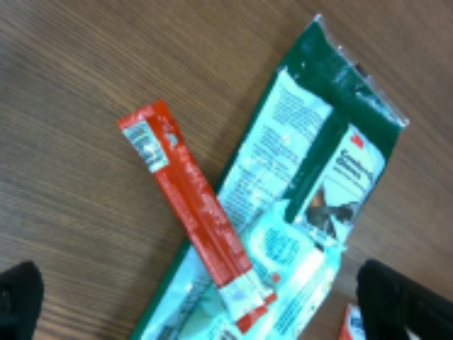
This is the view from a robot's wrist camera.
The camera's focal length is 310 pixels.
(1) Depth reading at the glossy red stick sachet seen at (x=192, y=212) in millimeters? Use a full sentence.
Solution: The glossy red stick sachet seen at (x=192, y=212) has a depth from the camera of 191 millimeters.
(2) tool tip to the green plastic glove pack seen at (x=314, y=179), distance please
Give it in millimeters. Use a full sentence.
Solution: Measured at the fingertips, my distance to the green plastic glove pack seen at (x=314, y=179) is 165 millimeters.
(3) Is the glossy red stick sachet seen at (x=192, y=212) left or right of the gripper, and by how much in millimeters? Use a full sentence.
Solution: The left/right displacement of the glossy red stick sachet seen at (x=192, y=212) relative to the tool tip is 6 millimeters left.
